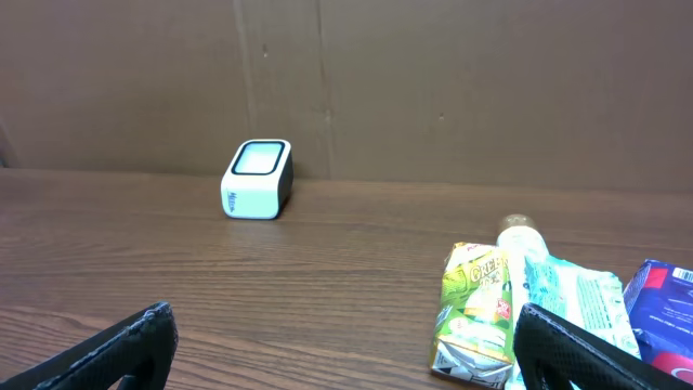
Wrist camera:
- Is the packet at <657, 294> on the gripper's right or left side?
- Right, as far as I can tell.
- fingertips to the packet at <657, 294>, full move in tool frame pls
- Move the gripper 249 millimetres to the right, 117 millimetres down and 149 millimetres forward.
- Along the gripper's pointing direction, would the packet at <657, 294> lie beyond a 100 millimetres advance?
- Yes
